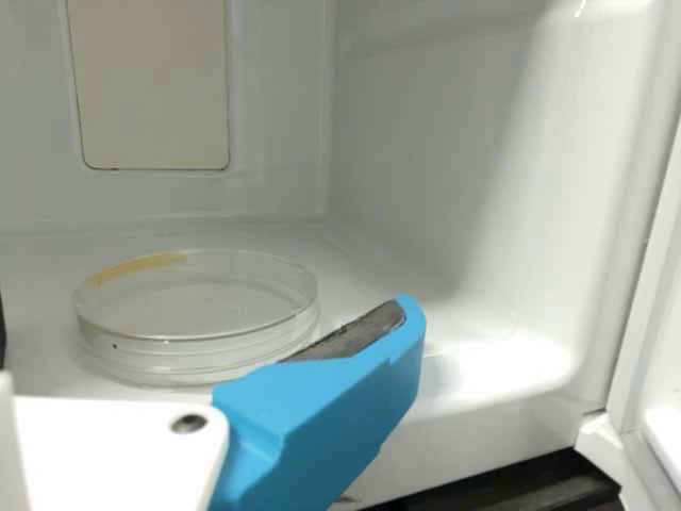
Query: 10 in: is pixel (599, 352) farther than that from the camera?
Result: No.
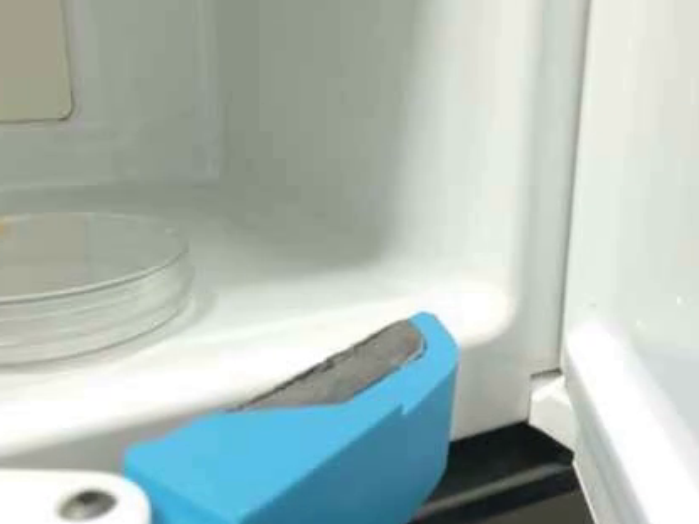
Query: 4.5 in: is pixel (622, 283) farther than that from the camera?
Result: Yes.
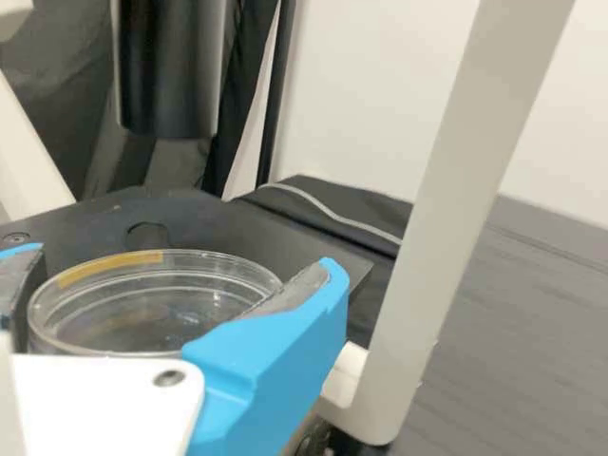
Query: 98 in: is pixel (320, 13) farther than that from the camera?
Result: No.
